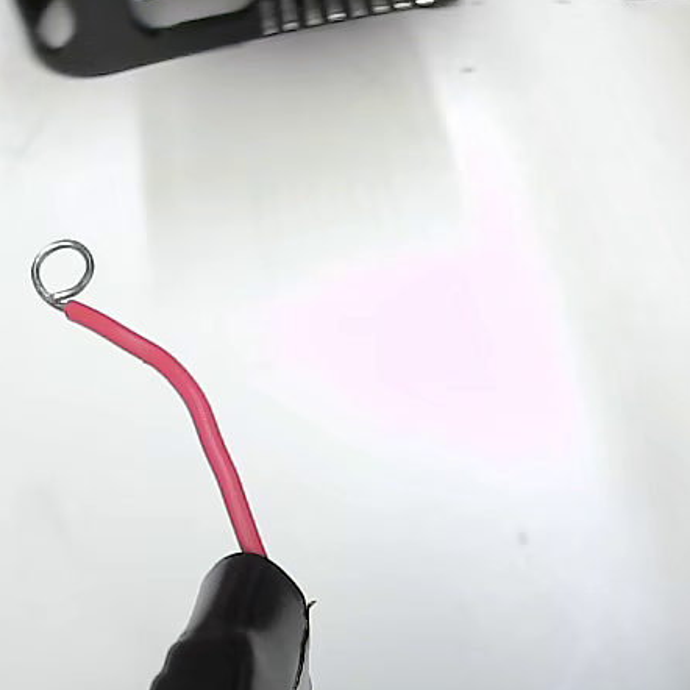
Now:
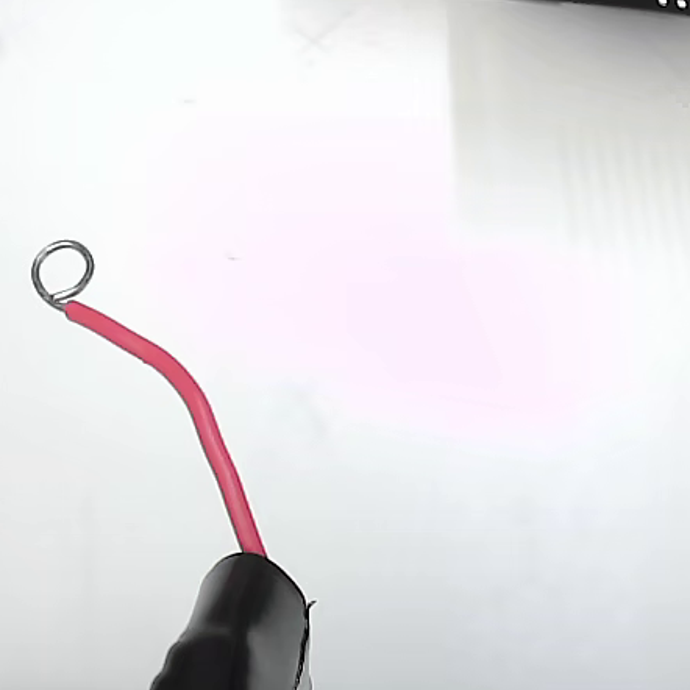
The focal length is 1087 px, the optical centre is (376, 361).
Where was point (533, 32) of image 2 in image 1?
[220, 78]
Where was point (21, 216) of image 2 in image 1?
out of view
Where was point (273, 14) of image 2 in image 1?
out of view
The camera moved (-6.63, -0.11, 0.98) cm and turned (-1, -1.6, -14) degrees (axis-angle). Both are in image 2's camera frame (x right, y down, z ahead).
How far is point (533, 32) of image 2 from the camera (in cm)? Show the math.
Same point in image 1: (220, 78)
Lens distortion: too large to triangulate
Depth by eye ≈ 32.4 cm
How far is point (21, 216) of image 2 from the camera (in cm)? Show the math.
Same point in image 1: out of view, so can't triangulate
Depth by eye ≈ 29.2 cm
